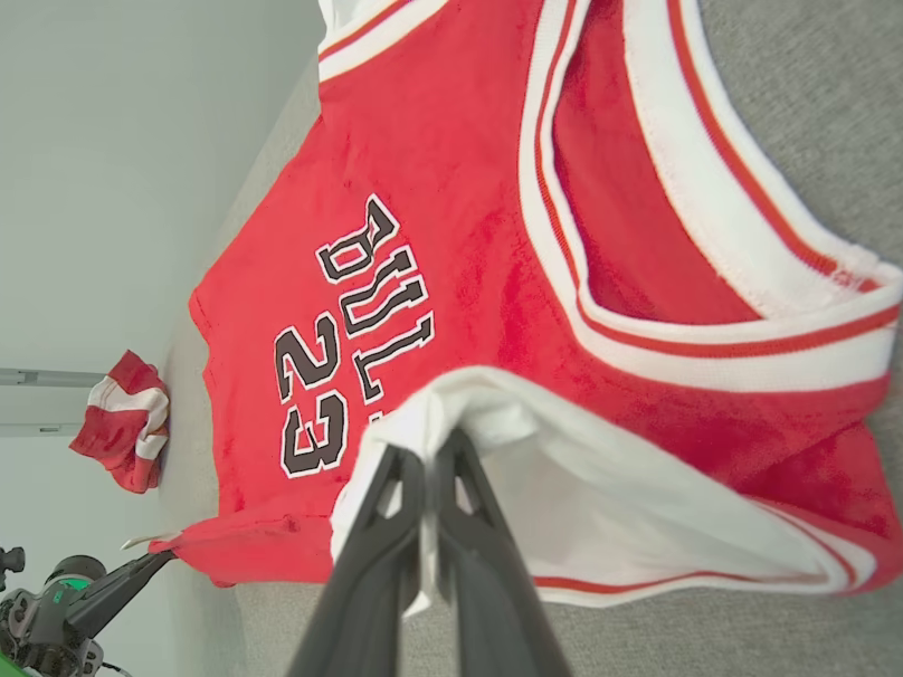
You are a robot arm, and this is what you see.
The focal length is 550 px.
The longest measurement of the red-and-white cloth at (122, 437) is around 5.1 in.
The width across the red-and-white cloth at (122, 437) works out to 3.5 in.
Measured from the camera, the farther of the red-and-white cloth at (122, 437) and the garment at (529, 219) is the red-and-white cloth.
